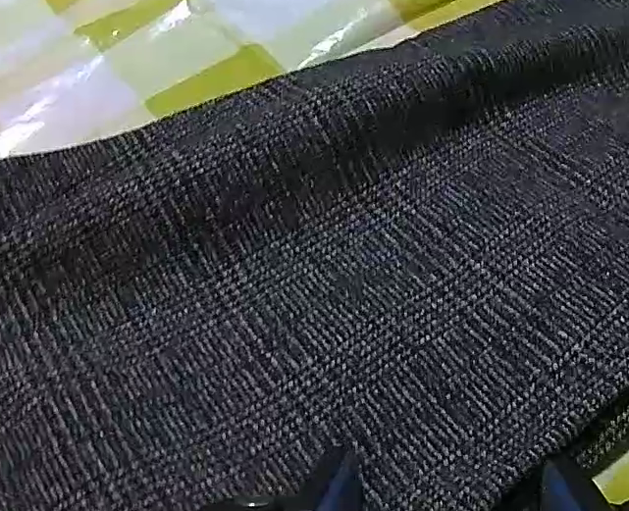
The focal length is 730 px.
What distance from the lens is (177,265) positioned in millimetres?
201

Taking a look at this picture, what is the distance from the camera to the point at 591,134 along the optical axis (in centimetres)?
22.1

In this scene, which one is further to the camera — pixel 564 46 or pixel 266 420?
pixel 564 46

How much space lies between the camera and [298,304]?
0.619 ft

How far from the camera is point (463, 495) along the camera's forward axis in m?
0.14

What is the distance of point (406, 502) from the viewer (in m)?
0.15

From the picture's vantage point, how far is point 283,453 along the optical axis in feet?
0.52

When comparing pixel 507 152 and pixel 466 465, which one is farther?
pixel 507 152

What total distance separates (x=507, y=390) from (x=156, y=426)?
84mm

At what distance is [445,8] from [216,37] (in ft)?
0.34

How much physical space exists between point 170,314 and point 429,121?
0.322 feet

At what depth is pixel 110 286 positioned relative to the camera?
0.20 metres

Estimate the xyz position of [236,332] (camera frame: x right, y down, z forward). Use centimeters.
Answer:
(-2.0, 1.9, 18.6)

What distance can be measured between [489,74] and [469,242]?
69mm

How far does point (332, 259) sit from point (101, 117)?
0.15m

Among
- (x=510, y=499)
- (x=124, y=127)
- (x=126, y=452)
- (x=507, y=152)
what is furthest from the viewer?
(x=124, y=127)

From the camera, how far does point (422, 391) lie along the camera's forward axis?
16.4 cm

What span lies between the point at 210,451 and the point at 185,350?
3.1cm

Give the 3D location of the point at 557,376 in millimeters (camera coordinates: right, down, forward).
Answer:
(55, 28, 159)

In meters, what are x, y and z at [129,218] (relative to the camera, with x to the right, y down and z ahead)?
(-0.052, -0.011, 0.201)

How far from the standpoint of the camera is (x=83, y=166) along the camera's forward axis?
215mm

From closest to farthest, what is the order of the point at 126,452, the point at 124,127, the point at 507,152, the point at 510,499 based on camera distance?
the point at 510,499 → the point at 126,452 → the point at 507,152 → the point at 124,127
